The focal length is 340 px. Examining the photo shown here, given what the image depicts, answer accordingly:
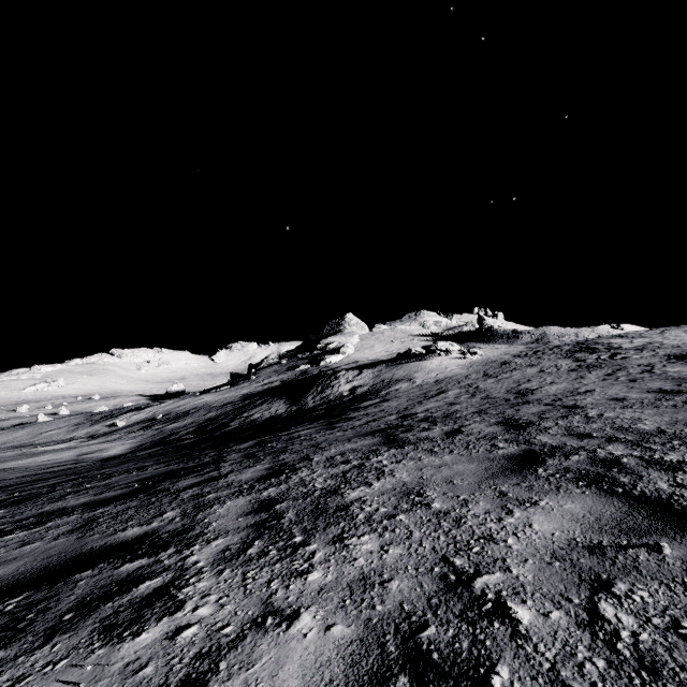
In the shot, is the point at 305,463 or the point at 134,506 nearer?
the point at 134,506

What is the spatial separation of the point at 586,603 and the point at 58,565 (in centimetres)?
336

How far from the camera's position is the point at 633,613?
1.39 meters

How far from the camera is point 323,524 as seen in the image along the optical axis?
267 centimetres

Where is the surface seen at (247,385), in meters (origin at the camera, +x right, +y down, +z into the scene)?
(-12.84, 5.67, 45.91)

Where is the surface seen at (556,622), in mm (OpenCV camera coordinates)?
(864, 1130, 1394)

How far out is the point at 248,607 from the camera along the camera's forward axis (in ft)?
5.70

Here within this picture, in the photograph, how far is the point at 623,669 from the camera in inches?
45.4

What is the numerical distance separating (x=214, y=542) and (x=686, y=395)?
862cm

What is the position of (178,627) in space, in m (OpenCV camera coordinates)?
(-0.79, 1.36, 1.64)

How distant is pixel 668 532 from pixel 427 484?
69.0 inches

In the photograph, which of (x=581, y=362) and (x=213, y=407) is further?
(x=213, y=407)

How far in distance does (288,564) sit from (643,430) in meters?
4.75

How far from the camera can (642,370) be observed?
12.1 m

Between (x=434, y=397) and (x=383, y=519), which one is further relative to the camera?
(x=434, y=397)

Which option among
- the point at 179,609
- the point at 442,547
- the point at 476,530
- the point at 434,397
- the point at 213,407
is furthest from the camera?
the point at 213,407

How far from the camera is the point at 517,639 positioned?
1.33 m

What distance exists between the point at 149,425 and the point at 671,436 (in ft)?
109

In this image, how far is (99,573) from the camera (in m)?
2.31

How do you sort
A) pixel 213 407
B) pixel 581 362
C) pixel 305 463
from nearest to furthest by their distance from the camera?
pixel 305 463 → pixel 581 362 → pixel 213 407

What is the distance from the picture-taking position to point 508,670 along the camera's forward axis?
3.94ft

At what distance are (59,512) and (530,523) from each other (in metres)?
5.37

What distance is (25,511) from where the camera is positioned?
473 centimetres
